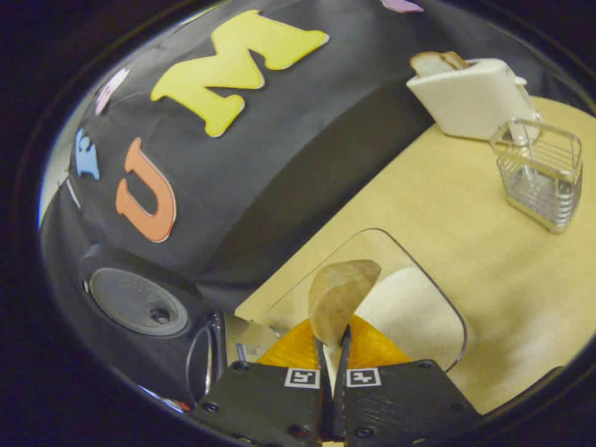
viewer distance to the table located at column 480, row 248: 161 mm
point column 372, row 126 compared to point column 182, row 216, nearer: Point column 372, row 126
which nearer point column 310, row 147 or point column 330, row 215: Point column 310, row 147
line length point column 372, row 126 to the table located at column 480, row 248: 348 mm
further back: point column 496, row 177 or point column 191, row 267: Point column 191, row 267
